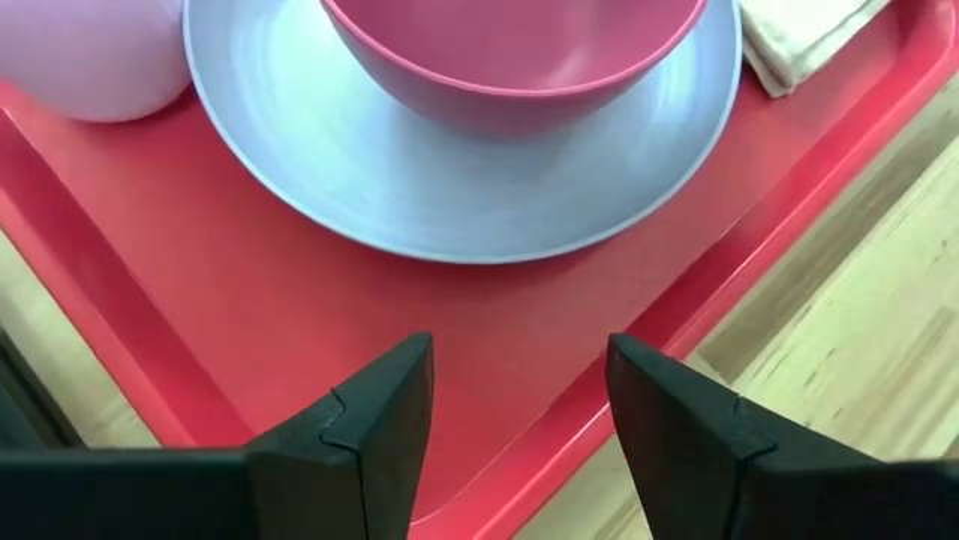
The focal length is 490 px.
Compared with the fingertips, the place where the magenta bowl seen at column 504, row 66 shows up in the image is higher.
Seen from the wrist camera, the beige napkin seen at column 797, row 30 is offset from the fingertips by 15.8 centimetres right.
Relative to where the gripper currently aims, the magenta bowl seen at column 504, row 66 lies 0.0 centimetres left and 6.9 centimetres up.
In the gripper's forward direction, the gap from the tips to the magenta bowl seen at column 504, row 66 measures 15.6 centimetres.
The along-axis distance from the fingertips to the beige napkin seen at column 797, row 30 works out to 19.0 centimetres.
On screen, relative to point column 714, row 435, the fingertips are higher.
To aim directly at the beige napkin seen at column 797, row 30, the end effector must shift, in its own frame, up.
